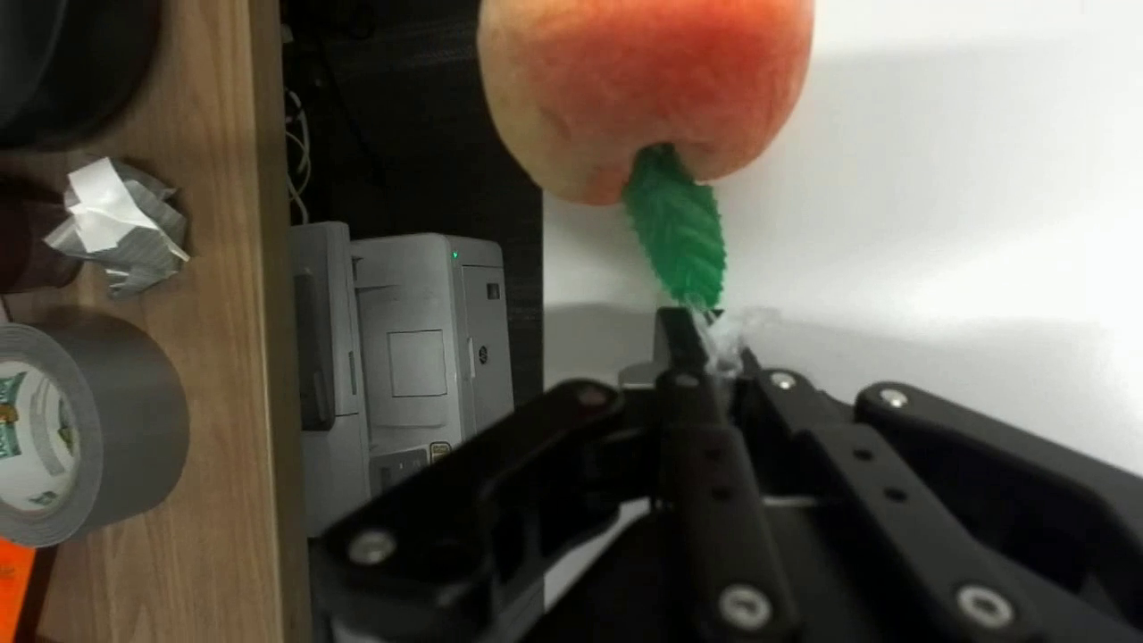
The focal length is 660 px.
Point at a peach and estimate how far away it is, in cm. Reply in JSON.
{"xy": [617, 74], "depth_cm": 12.0}
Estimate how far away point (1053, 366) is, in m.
0.157
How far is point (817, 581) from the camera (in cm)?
8.1
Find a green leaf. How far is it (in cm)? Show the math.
Location: (672, 206)
Opposite edges: (641, 243), (718, 212)
Size in pixels = sqrt((718 - 641)**2 + (243 - 212)**2) = 83 px
Physical size ~ 2.0 cm
Depth = focal length * physical size / size in pixels = 660 * 2.0 / 83 = 15.9 cm
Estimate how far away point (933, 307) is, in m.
0.164
